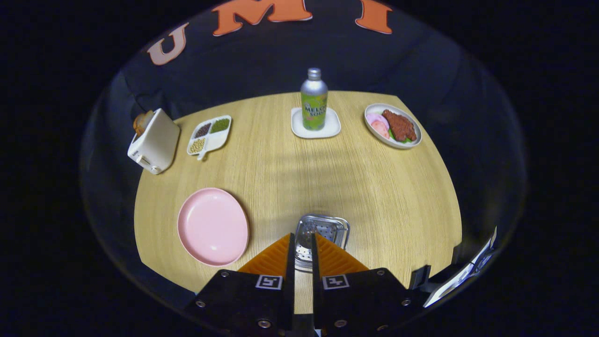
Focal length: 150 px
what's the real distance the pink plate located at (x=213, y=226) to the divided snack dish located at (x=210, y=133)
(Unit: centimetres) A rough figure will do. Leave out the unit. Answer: 33
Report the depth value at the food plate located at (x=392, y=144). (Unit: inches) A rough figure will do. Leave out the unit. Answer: 14
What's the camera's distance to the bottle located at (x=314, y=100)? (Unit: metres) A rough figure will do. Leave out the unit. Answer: 0.29
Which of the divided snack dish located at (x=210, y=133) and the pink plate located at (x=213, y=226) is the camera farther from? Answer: divided snack dish
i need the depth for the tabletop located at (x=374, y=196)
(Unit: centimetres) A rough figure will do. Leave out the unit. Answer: 30
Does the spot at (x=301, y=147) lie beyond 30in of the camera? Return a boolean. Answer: False
